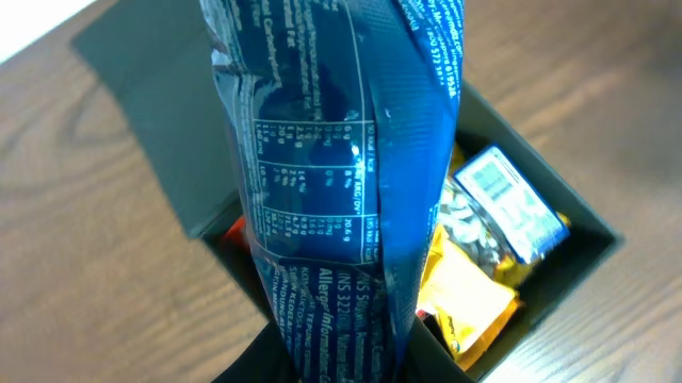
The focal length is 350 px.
Q1. Hit the yellow packet at (x=472, y=304) from its left side, as seen in the image: would it move toward the picture's middle?
A1. No.

Q2. If the image were displayed upside down on a monitor, which of the yellow packet at (x=472, y=304) or the dark blue packet at (x=337, y=69) would a viewer see further up the screen?
A2. The yellow packet.

Q3. If a visual-servo error is the white barcode packet at (x=534, y=229)'s pixel position minus the dark blue packet at (x=337, y=69)'s, does the x part of that error point left or right?
A3. Right.

Q4. If the yellow packet at (x=472, y=304) drifted to the right in the image, would it gain clearance from the dark blue packet at (x=337, y=69)?
A4. Yes.

Q5. If the arm reached for the image centre instead of the white barcode packet at (x=534, y=229), which way would it need to shift to reach the white barcode packet at (x=534, y=229), left or right?
A5. Right.

